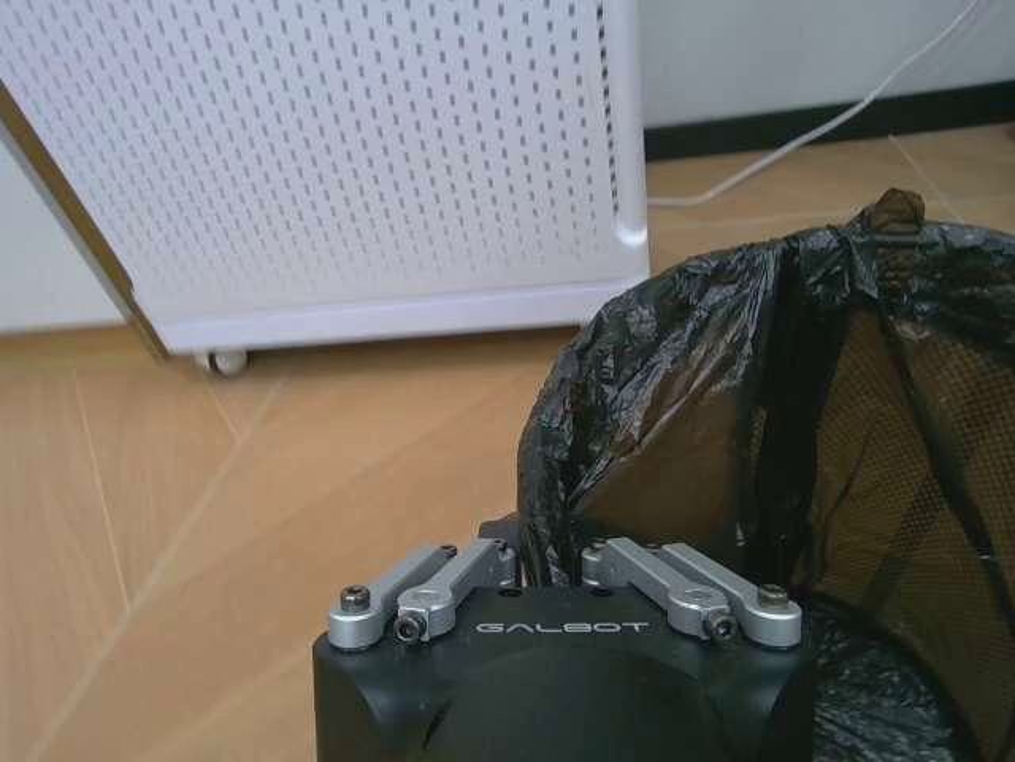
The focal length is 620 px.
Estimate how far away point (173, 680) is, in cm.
47.2
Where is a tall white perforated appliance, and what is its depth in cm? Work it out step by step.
Position in the image: (308, 170)
Endpoints: (65, 176), (643, 176)
Span in the image = 643 − 65 = 578 px
Real span ≈ 57.8 cm
Depth = focal length × real span ÷ span in the image = 620 × 57.8 ÷ 578 = 62.0 cm
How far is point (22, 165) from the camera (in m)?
0.660
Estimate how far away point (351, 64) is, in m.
0.512
